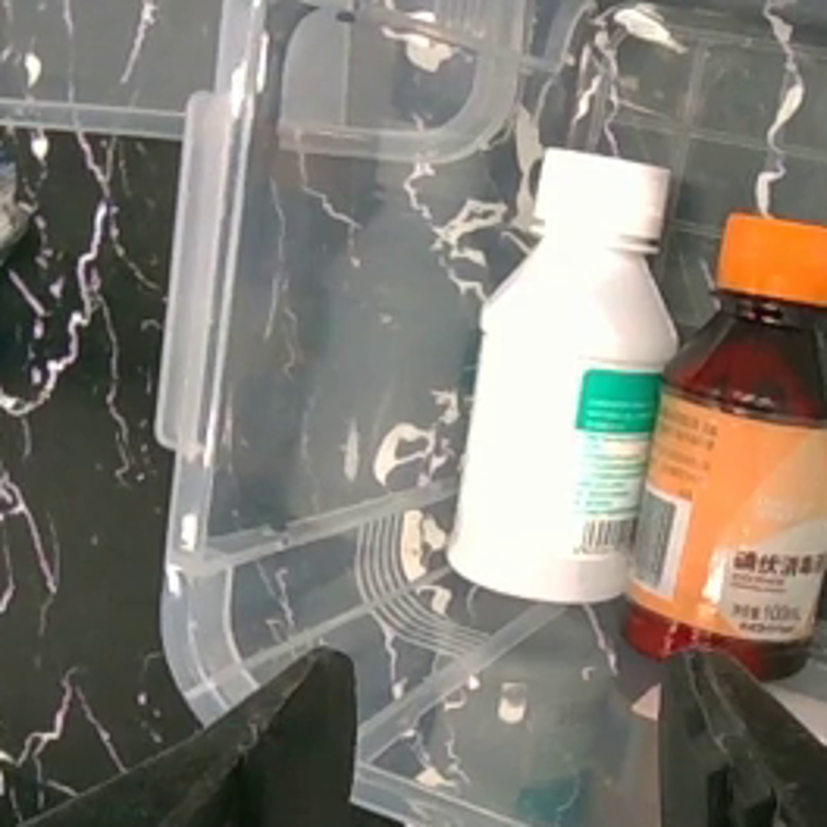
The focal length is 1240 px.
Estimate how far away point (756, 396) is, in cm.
25.6
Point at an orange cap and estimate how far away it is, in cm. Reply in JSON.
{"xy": [781, 261], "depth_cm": 25.5}
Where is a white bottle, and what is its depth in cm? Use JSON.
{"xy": [581, 339], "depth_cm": 26.8}
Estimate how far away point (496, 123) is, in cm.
30.2
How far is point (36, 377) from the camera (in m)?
0.385
